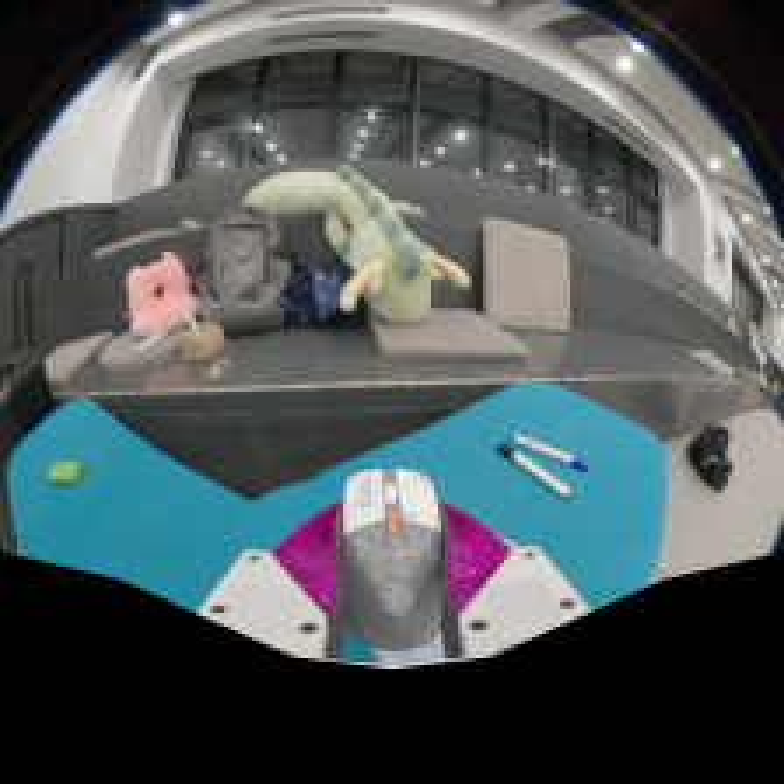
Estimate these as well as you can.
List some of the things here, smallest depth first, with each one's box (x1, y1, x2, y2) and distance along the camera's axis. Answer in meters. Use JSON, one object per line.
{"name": "whiteboard marker", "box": [500, 444, 574, 500], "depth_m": 0.437}
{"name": "green dragon plush toy", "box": [242, 164, 472, 326], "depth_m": 0.813}
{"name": "pink plush pillow", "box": [126, 252, 200, 336], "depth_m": 0.861}
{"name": "gray backpack", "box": [196, 206, 290, 332], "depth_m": 0.862}
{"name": "gray cushion", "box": [368, 308, 528, 360], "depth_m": 0.909}
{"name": "dark blue bag", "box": [284, 256, 350, 326], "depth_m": 0.947}
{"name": "gray cushion", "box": [483, 217, 570, 332], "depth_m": 1.121}

